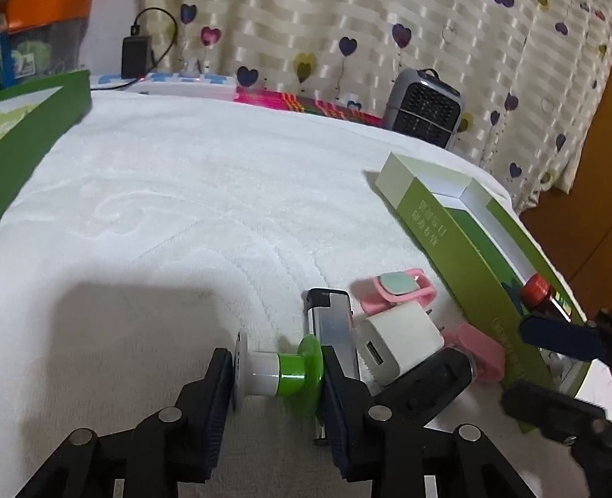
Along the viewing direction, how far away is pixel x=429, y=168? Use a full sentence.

Judging by eye, pixel x=429, y=168 is 27.9 centimeters from the camera.

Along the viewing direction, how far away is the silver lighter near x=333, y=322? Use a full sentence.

Judging by eye, the silver lighter near x=333, y=322 is 14.2 centimeters from the camera.

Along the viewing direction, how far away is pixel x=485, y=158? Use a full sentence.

Judging by eye, pixel x=485, y=158 is 88.2 centimeters from the camera.

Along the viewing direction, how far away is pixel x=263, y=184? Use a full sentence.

Judging by eye, pixel x=263, y=184 is 22.2 centimeters from the camera.

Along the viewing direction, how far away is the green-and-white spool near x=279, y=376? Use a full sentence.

Judging by eye, the green-and-white spool near x=279, y=376 is 9.8 centimeters from the camera.

